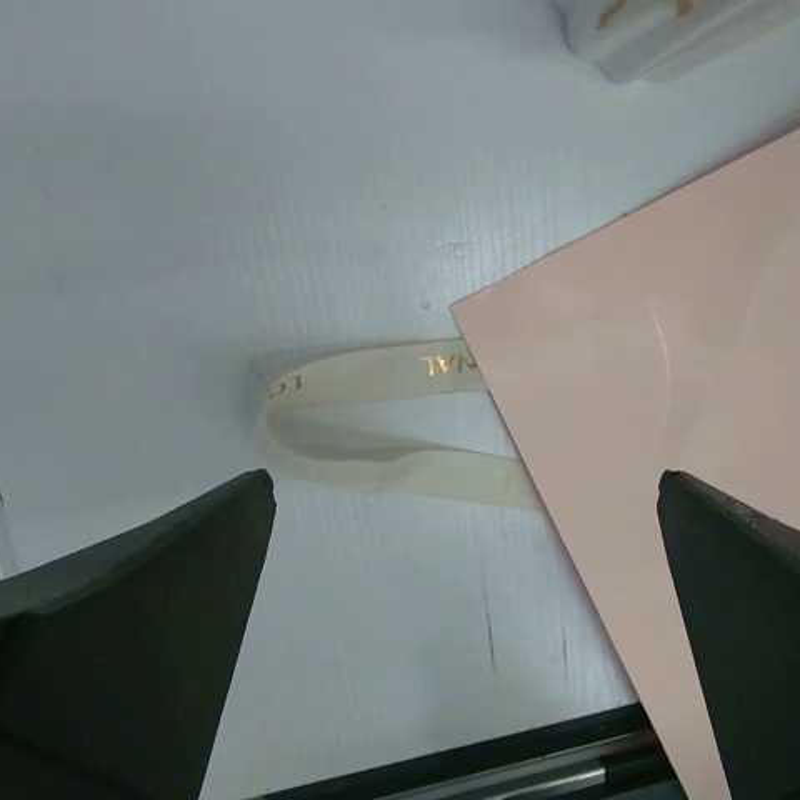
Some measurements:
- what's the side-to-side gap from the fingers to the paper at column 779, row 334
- 16.0 centimeters to the right
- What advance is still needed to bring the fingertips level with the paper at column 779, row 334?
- 16.0 centimeters
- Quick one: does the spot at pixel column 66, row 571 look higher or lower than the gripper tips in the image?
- lower
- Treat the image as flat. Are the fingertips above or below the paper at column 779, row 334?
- below
